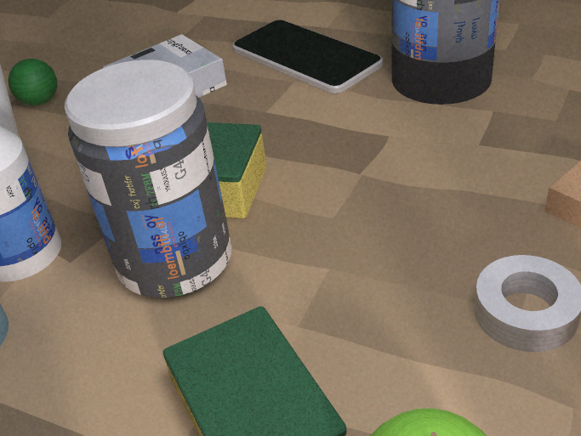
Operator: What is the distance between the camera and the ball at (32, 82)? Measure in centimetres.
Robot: 65.8
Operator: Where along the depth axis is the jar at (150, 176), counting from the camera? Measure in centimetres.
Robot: 41.1
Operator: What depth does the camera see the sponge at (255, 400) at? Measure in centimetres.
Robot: 38.0
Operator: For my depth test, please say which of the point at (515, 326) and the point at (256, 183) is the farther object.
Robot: point at (256, 183)
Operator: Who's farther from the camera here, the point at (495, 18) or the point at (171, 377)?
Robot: point at (495, 18)
